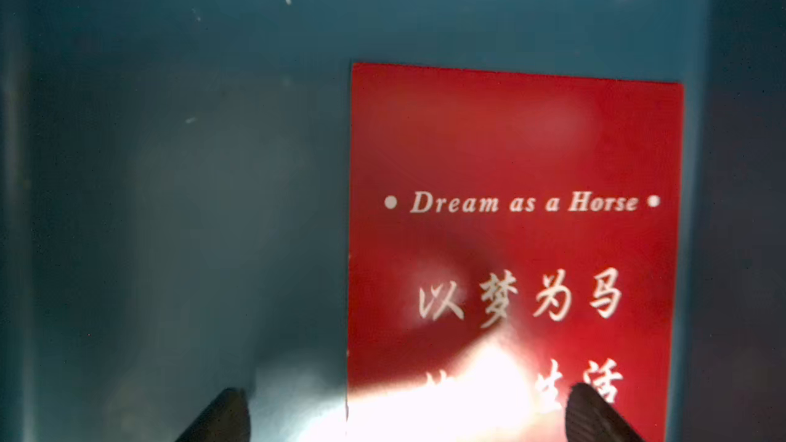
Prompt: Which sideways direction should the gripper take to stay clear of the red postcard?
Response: left

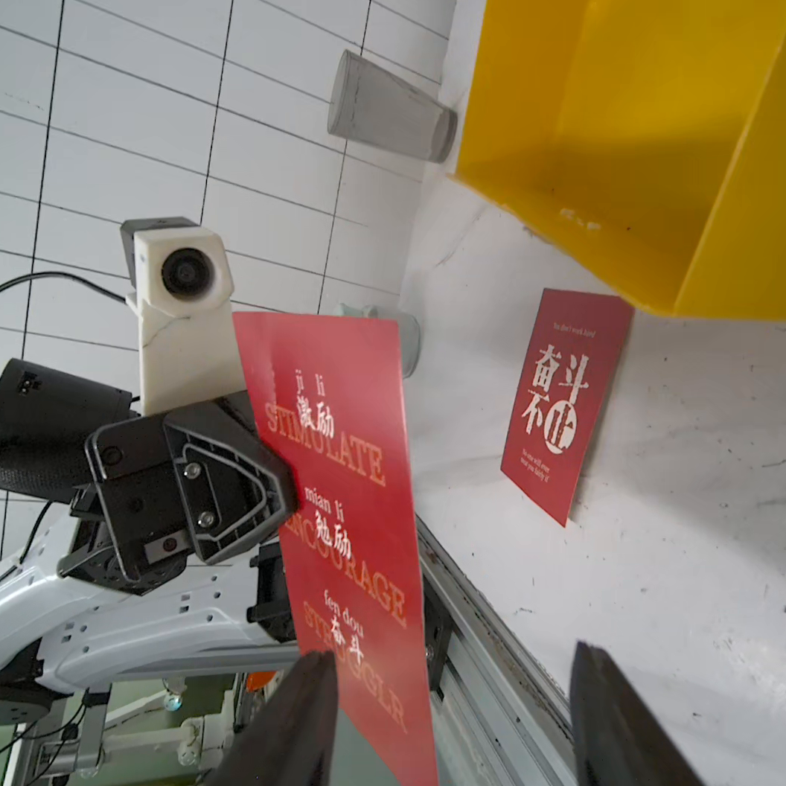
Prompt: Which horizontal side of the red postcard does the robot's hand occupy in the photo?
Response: left

